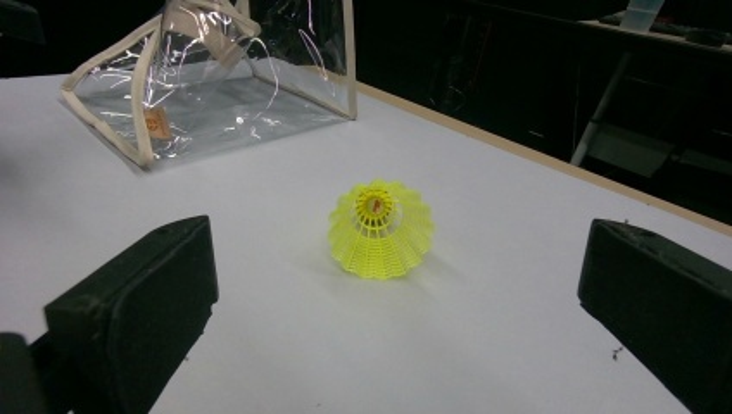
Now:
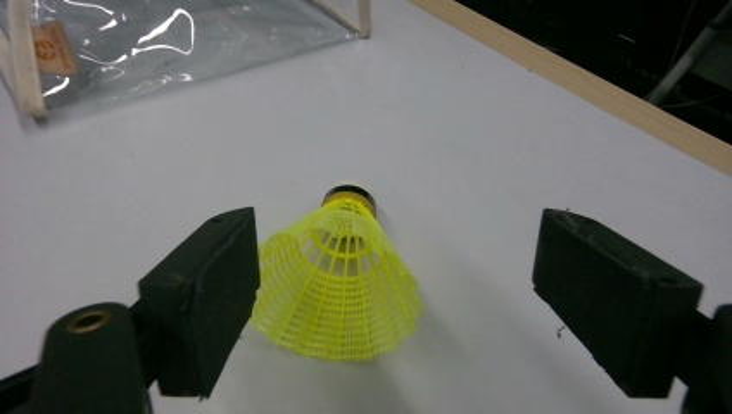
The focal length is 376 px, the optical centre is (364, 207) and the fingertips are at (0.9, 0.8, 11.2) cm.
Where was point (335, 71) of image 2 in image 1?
[338, 139]
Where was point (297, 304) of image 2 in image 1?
[354, 252]
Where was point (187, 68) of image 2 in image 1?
[239, 137]
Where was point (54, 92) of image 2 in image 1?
[160, 149]
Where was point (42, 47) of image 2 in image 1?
[149, 123]
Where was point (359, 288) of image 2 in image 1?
[389, 243]
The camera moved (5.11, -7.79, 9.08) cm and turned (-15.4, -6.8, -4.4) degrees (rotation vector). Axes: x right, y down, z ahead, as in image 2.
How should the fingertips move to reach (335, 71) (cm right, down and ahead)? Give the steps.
In image 1: (338, 139)
Lens distortion: small
Without the rotation = (338, 139) rotated by (15.4, 6.8, 4.4) degrees = (393, 26)
Shift in x = 393 − 335 = 58 px
Pixels from centre = 393 − 364 = 29 px
Depth = (focal length × move right − pixels from centre × move ahead) ÷ shift = (376 × 5.11 − 29 × 9.08) ÷ 58 = (1921.36 − 263.32) ÷ 58 = 1658.04 ÷ 58 = 28.6 cm
Right of the camera = (x − centre x) × depth ÷ focal length = (335 − 364) × 28.6 ÷ 376 = -2.2 cm
Down from the camera = (y − centre y) × depth ÷ focal length = (71 − 207) × 28.6 ÷ 376 = -10.3 cm
Offset = (right, down, depth) − fingertips = (-2.2, -10.3, 28.6) − (0.9, 0.8, 11.2) = (-3.1, -11.1, 17.4) cm
Would the fingertips close on that exact spot? no
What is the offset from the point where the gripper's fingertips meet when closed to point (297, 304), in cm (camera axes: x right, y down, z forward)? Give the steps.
In image 1: (354, 252)
Lens distortion: small
Without the rotation = (354, 252) rotated by (15.4, 6.8, 4.4) degrees = (399, 151)
Shift in y = 151 − 304 = -153 px
Pixels from centre = 151 − 207 = -56 px
Depth = (focal length × move down − pixels from centre × move ahead) ÷ shift = (376 × (-7.79) − (-56) × 9.08) ÷ (-153) = (-2929.04 − (-508.48)) ÷ (-153) = -2420.56 ÷ (-153) = 15.8 cm
Right of the camera = (x − centre x) × depth ÷ focal length = (297 − 364) × 15.8 ÷ 376 = -2.8 cm
Down from the camera = (y − centre y) × depth ÷ focal length = (304 − 207) × 15.8 ÷ 376 = 4.1 cm
Offset = (right, down, depth) − fingertips = (-2.8, 4.1, 15.8) − (0.9, 0.8, 11.2) = (-3.7, 3.3, 4.6) cm
Would the fingertips close on that exact spot? no
